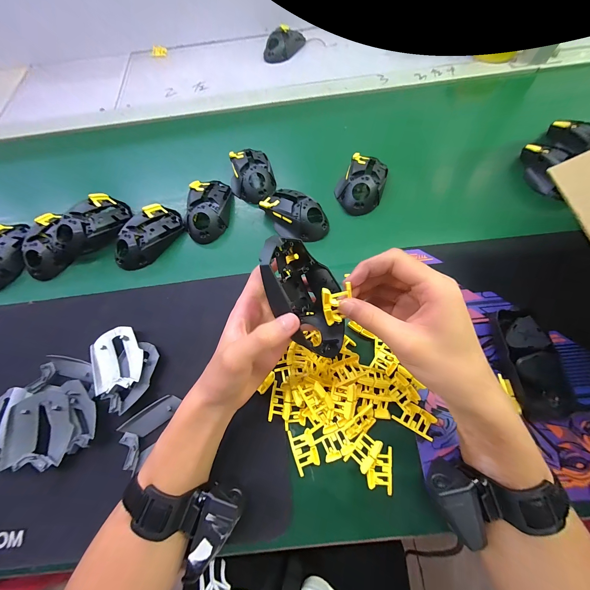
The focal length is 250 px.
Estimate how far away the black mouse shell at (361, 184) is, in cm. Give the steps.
Edges: (377, 158), (348, 214)
Real span ≈ 10.1 cm
Span in pixels = √((377 − 348)² + (214 − 158)²) = 63 px
Distance from the camera = focal length × real span / span in pixels = 250 × 10.1 / 63 = 40.1 cm
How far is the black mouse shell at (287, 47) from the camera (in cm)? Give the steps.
Edges: (265, 62), (298, 30)
Real span ≈ 10.6 cm
Span in pixels = √((298 − 265)² + (62 − 30)²) = 46 px
Distance from the camera = focal length × real span / span in pixels = 250 × 10.6 / 46 = 57.6 cm
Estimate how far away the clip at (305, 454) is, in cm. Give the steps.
Edges: (297, 435), (303, 476)
Real span ≈ 4.6 cm
Span in pixels = √((303 − 297)² + (476 − 435)²) = 41 px
Distance from the camera = focal length × real span / span in pixels = 250 × 4.6 / 41 = 28.0 cm
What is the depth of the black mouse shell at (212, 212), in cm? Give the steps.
Edges: (210, 181), (210, 243)
Real span ≈ 9.9 cm
Span in pixels = 243 − 181 = 62 px
Distance from the camera = focal length × real span / span in pixels = 250 × 9.9 / 62 = 39.9 cm
